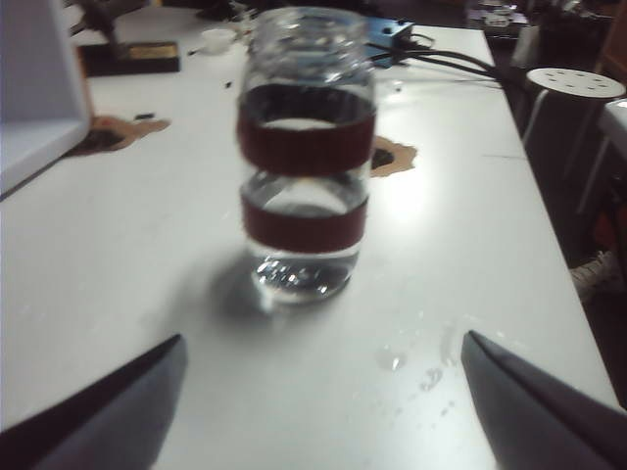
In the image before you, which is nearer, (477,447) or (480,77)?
(477,447)

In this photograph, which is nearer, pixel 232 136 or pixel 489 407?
pixel 489 407

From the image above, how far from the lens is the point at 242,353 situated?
220 millimetres

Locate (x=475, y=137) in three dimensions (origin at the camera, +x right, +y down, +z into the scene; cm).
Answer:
(13.6, -8.7, 39.3)

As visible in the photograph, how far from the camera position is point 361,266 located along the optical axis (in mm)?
265

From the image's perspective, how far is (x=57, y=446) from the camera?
6.0cm

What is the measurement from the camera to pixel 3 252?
10.94 inches

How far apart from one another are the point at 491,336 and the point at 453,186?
5.36 inches

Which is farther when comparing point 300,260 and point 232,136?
point 232,136

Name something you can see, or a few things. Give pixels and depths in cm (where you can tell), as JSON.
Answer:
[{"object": "white table", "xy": [431, 196], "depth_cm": 31.9}, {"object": "water bottle", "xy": [306, 158]}]

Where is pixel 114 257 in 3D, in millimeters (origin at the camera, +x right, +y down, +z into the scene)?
(-127, 13, 273)

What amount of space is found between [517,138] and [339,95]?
0.915 ft

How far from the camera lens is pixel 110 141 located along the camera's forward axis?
0.381 m

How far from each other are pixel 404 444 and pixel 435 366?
0.042 meters

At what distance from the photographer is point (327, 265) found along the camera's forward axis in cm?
22.7

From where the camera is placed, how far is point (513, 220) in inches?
11.84

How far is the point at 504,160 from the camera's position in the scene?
14.35 inches

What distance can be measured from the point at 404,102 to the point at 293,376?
0.325 meters
